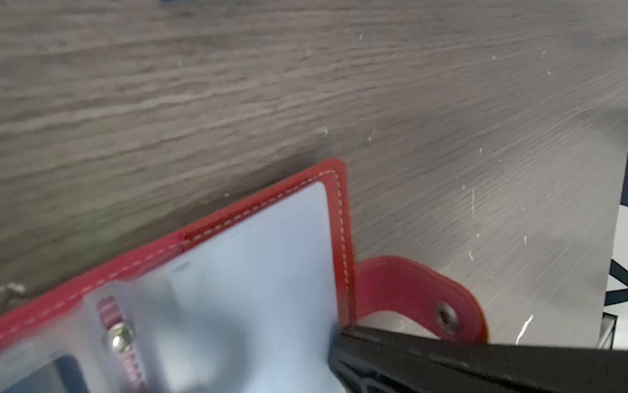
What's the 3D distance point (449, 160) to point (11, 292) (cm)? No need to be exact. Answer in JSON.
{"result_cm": 17}
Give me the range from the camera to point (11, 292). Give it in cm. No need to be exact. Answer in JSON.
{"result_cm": 6}
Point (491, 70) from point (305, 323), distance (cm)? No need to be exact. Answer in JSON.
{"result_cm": 16}
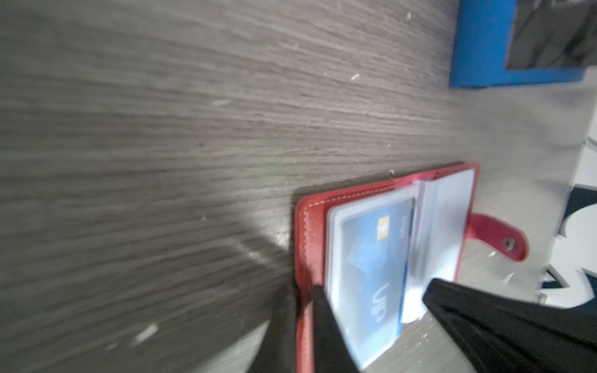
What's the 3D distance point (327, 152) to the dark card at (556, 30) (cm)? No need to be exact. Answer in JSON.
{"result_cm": 13}
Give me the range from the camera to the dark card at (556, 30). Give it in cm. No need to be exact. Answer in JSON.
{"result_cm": 10}
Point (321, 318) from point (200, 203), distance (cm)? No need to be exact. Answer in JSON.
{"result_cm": 5}
